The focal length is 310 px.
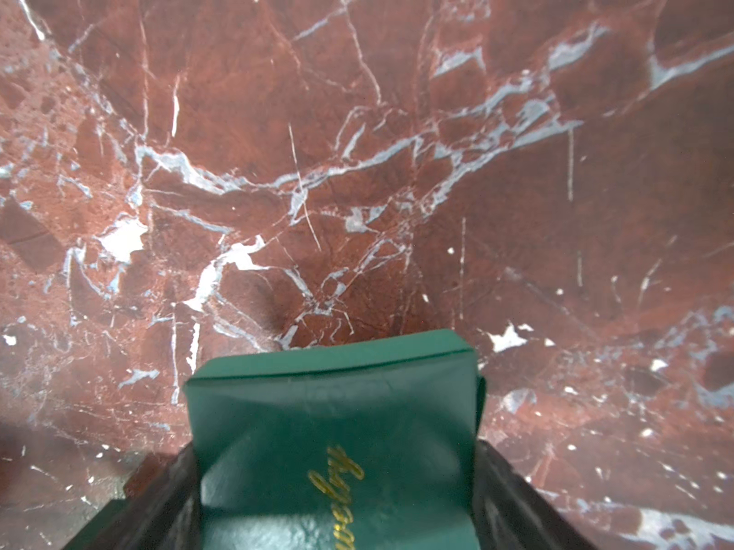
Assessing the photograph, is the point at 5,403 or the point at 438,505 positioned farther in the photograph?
the point at 5,403

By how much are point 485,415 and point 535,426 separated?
1.9 centimetres

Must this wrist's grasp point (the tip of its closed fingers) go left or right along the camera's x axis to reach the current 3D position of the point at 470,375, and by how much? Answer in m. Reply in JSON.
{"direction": "right", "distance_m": 0.037}

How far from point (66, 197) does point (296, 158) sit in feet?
0.330

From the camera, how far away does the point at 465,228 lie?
11.7 centimetres

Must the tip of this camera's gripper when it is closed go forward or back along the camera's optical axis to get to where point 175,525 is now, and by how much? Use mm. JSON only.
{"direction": "back", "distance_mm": 27}

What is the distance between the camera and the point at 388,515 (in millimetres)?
86

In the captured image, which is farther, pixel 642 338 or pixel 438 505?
pixel 642 338

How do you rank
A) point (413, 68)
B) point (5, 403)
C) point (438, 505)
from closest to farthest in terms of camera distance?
point (438, 505) → point (413, 68) → point (5, 403)

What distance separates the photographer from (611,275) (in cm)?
11.8

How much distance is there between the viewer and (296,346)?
12.5 cm

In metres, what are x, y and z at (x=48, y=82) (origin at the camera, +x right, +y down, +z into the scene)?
(-0.128, -0.072, 0.112)

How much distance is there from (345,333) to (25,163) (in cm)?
15.1

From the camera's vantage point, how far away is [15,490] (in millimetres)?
141

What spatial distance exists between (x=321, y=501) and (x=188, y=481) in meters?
0.035

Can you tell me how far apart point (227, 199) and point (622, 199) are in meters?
0.141

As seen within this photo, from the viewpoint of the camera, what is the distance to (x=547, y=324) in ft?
0.398

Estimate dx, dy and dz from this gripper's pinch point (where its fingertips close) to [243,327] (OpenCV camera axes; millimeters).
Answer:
(-43, -31, 30)

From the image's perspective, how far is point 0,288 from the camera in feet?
0.411

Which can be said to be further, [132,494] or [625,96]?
[132,494]

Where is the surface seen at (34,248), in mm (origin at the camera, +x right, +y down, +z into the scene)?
(-147, -11, 122)

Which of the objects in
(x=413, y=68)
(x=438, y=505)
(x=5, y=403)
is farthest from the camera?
(x=5, y=403)

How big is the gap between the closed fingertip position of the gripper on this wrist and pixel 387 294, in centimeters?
5.4

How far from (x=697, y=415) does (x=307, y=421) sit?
14.2 centimetres

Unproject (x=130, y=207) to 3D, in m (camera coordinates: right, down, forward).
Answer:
(-0.098, -0.026, 0.118)

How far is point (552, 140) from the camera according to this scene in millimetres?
112

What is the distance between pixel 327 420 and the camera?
0.083m
